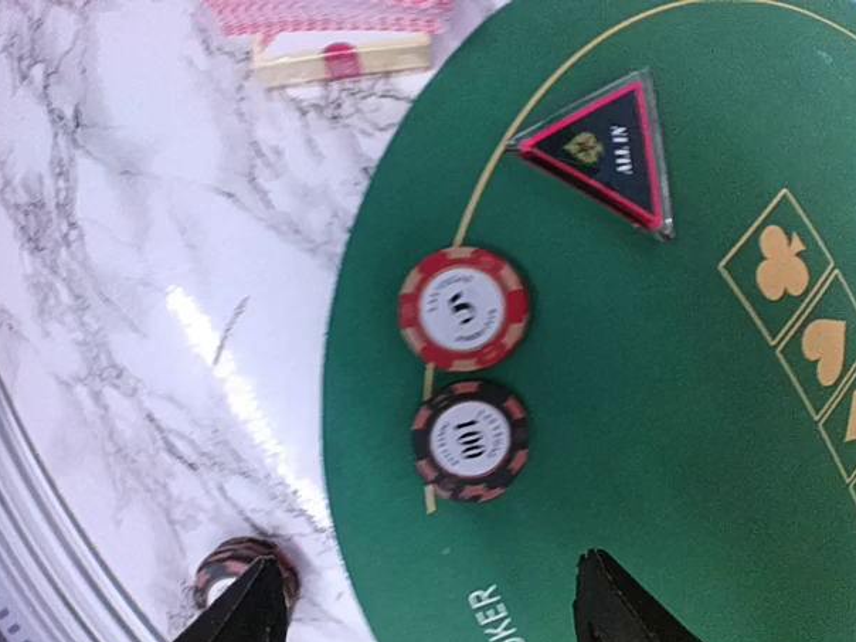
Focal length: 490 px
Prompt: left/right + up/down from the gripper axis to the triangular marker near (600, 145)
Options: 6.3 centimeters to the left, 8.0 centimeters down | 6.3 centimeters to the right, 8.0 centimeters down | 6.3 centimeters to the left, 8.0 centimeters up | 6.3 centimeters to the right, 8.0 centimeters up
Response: 6.3 centimeters to the right, 8.0 centimeters up

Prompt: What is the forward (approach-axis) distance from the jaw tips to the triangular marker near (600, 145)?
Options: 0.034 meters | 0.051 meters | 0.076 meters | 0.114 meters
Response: 0.114 meters

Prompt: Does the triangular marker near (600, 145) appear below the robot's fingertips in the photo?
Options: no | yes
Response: no

